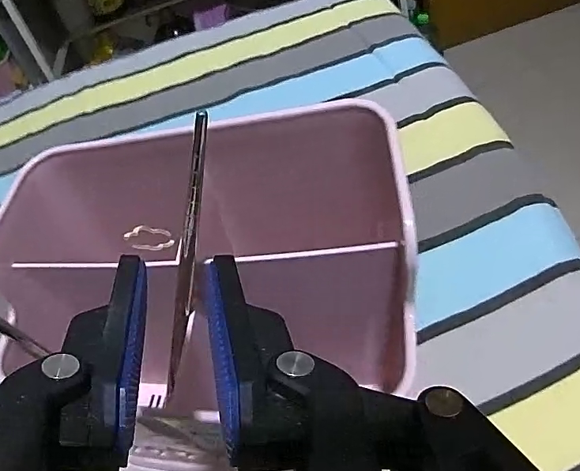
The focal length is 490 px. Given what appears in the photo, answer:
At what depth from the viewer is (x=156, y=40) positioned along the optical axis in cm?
145.6

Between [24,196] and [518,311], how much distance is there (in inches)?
9.68

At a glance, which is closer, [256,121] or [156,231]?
[256,121]

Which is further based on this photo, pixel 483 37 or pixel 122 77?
pixel 483 37

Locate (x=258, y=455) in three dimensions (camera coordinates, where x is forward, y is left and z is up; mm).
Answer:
(74, 3, -36)

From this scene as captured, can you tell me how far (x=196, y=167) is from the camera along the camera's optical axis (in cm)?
14.5

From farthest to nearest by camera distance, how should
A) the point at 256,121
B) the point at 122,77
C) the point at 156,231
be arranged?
1. the point at 122,77
2. the point at 156,231
3. the point at 256,121

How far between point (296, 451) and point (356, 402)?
1.2 cm

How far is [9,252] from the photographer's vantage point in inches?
6.53

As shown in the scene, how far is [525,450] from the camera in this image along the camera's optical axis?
0.197m

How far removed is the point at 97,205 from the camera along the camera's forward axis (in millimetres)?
200

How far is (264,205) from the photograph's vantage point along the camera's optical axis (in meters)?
0.192

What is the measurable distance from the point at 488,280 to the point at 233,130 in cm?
16.8

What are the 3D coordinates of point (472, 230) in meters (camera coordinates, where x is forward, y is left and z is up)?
(0.276, -0.109, -0.001)

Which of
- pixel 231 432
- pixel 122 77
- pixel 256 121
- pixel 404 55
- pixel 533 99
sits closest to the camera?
pixel 231 432

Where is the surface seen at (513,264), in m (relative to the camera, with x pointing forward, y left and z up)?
(0.255, -0.127, -0.021)

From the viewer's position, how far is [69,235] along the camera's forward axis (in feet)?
0.650

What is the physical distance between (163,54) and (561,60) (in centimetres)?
142.2

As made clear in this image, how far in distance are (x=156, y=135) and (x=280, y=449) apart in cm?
13.5

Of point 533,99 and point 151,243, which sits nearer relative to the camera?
point 151,243

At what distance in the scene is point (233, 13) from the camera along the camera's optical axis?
1249 mm

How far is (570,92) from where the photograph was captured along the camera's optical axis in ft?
4.209

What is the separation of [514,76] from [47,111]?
138.0cm
